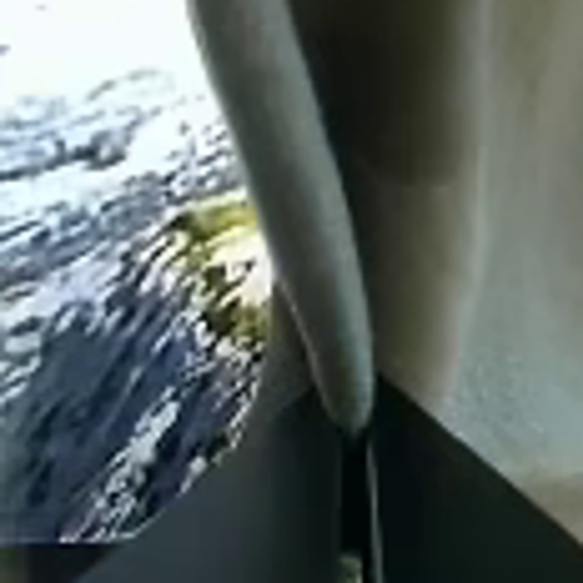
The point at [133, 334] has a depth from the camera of 0.229 m.
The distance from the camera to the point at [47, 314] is 0.214 m.
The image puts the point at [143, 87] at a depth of 0.202 m.
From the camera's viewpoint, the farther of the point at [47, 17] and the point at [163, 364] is the point at [163, 364].
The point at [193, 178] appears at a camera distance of 0.219 m.
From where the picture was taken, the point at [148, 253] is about 0.221 m away.
